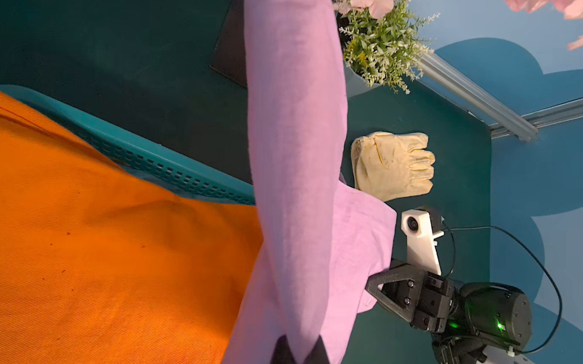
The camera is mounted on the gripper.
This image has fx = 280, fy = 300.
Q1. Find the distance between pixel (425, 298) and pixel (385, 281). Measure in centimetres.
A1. That's roughly 6 centimetres.

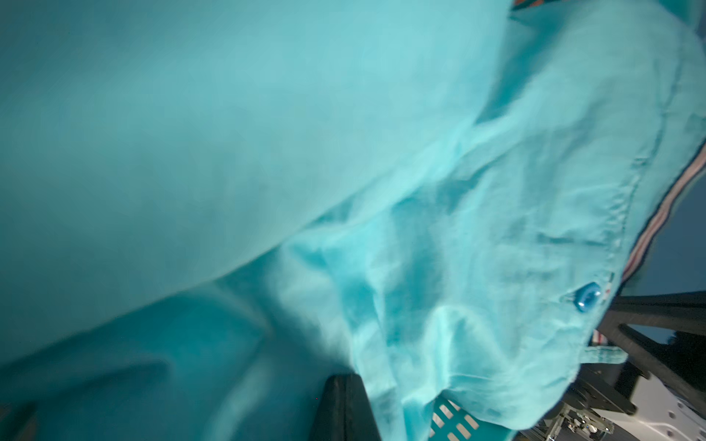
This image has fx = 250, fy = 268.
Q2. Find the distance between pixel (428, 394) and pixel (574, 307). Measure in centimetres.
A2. That's roughly 8 centimetres.

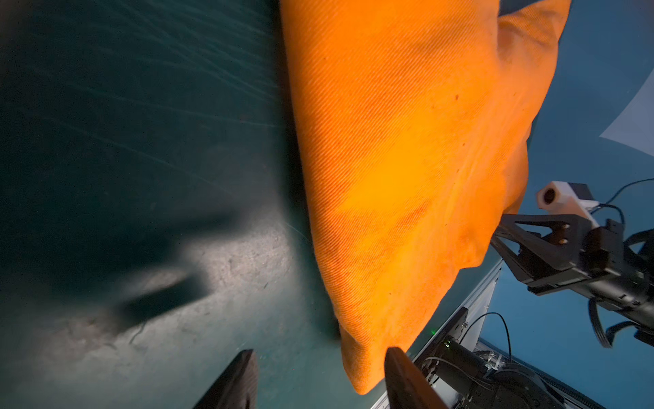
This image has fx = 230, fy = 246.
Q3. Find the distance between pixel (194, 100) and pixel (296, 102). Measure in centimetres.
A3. That's roughly 4 centimetres.

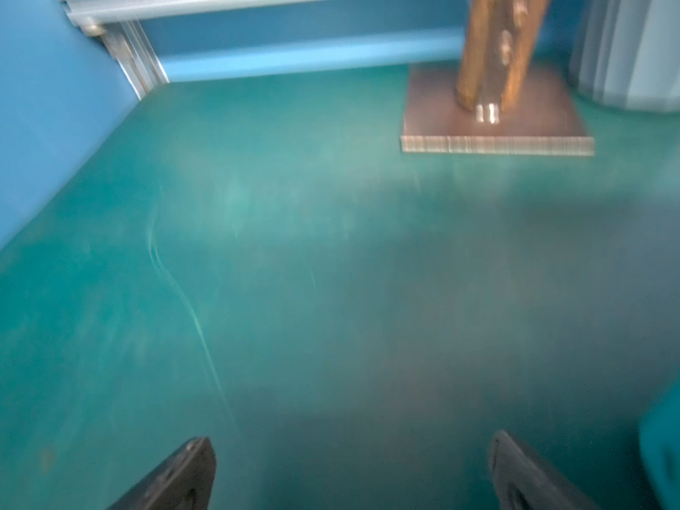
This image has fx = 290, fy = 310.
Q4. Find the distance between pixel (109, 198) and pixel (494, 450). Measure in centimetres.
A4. That's roughly 31 centimetres.

